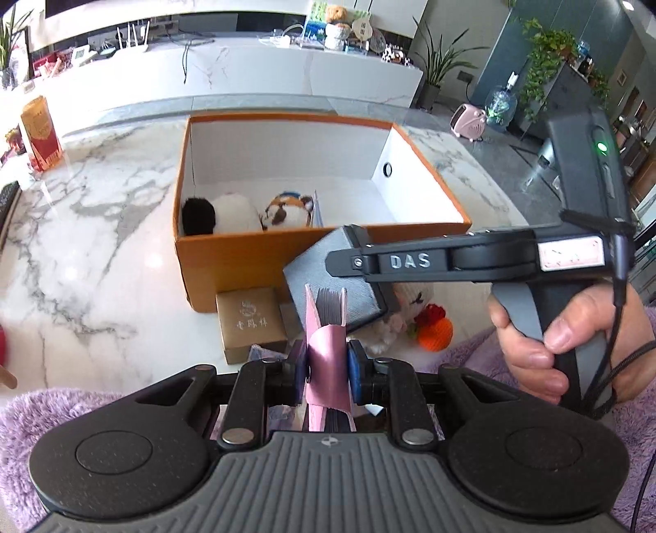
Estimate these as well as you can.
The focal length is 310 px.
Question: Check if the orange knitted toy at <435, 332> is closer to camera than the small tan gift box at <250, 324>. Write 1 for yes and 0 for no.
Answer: 0

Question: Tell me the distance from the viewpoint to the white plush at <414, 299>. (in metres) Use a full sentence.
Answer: The camera sees the white plush at <414, 299> at a depth of 0.291 metres.

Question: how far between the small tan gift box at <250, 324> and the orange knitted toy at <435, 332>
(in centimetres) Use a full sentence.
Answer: The actual distance between the small tan gift box at <250, 324> and the orange knitted toy at <435, 332> is close to 19.8 centimetres.

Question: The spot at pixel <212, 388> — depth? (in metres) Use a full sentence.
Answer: In camera coordinates, the spot at pixel <212, 388> has a depth of 0.086 metres.

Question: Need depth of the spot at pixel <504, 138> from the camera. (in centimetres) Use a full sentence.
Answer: The spot at pixel <504, 138> lies at roughly 216.9 centimetres from the camera.

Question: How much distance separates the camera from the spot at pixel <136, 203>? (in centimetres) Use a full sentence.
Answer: In camera coordinates, the spot at pixel <136, 203> has a depth of 36.7 centimetres.

